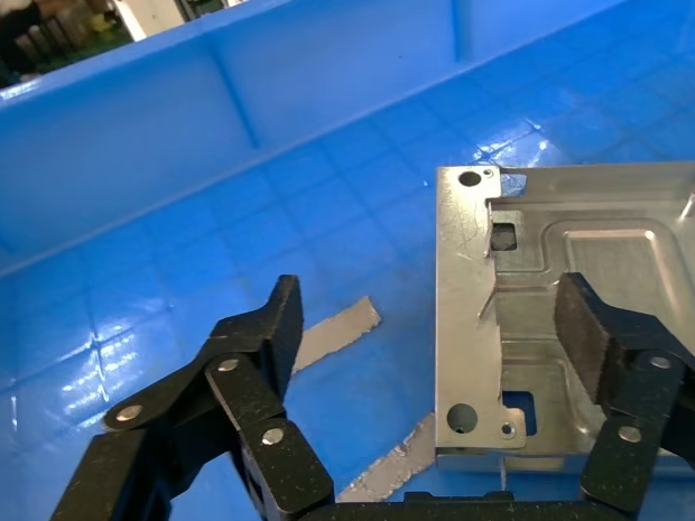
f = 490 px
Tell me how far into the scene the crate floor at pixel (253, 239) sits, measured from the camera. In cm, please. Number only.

35.3

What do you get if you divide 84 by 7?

It's 12.

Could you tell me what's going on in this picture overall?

A black two-fingered gripper reaches into a blue plastic bin. On the right is a shiny metal casing with holes and pressed-in shapes, and strips of greyish tape are on the bin's floor. A bit of the room beyond shows past the bin's wall at the top left.

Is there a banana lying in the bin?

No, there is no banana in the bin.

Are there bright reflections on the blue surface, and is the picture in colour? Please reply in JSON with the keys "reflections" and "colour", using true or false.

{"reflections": true, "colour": true}

